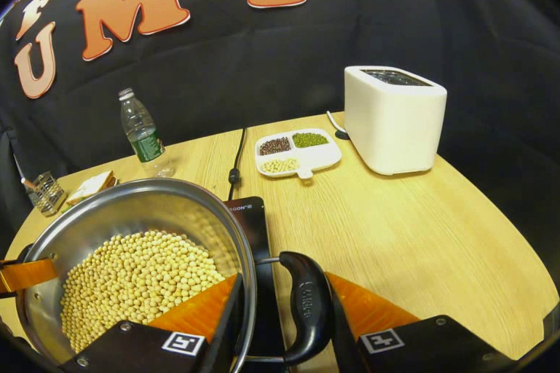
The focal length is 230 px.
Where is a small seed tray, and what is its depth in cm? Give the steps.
Position in the image: (314, 157)
Edge pixels: (256, 162), (338, 148)
Span in the image = √((338 - 256)² + (162 - 148)²) = 83 px
Real span ≈ 15.2 cm
Distance = focal length × real span / span in the image = 230 × 15.2 / 83 = 42.1 cm
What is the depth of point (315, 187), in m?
0.351
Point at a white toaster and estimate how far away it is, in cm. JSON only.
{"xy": [395, 103], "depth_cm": 24.9}
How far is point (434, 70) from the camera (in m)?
0.576
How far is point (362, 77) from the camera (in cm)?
29.7
